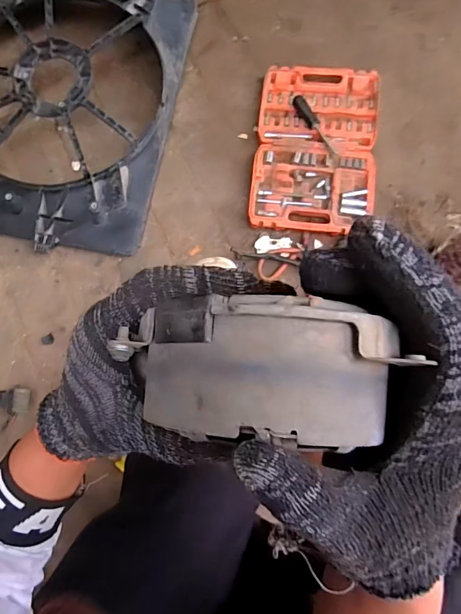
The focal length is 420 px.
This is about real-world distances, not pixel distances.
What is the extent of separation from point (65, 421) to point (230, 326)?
0.424ft

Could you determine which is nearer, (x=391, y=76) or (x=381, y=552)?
(x=381, y=552)

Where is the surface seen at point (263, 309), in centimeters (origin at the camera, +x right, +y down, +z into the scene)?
(0.9, 0.3, 14.9)

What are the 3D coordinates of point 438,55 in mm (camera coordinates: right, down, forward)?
(426, -526, 1120)

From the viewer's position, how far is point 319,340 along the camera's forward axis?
15.3 centimetres

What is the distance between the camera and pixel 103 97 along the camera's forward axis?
103.2 cm

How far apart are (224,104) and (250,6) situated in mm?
259

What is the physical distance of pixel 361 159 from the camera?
101.1cm

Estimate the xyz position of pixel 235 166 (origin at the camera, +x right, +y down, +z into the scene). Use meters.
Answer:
(-0.005, -0.291, 0.999)

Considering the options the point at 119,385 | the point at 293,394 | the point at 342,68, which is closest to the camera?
the point at 293,394

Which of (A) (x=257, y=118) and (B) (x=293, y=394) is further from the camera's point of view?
(A) (x=257, y=118)

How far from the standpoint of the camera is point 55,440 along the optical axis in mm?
230

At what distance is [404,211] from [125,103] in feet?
2.180

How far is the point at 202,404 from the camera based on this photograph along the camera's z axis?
15.2 centimetres

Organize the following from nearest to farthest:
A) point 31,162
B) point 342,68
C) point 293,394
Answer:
point 293,394
point 31,162
point 342,68

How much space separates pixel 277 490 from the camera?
14.4 centimetres

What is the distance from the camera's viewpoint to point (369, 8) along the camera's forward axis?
3.664ft

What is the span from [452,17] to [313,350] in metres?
1.277

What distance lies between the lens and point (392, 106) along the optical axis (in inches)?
41.69

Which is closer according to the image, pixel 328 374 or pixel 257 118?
pixel 328 374

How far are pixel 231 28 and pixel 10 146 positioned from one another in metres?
0.587

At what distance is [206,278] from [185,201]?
81.3cm

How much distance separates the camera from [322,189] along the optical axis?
0.988m
